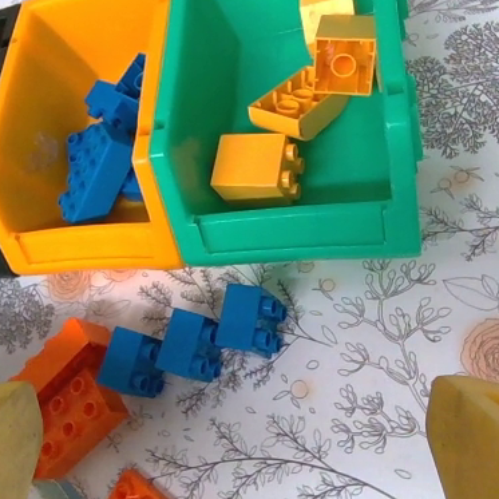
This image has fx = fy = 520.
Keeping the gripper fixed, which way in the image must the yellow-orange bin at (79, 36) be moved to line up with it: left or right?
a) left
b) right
b
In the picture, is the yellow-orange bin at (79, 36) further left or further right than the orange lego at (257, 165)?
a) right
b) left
b
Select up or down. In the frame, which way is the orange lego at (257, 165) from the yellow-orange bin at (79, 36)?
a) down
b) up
a
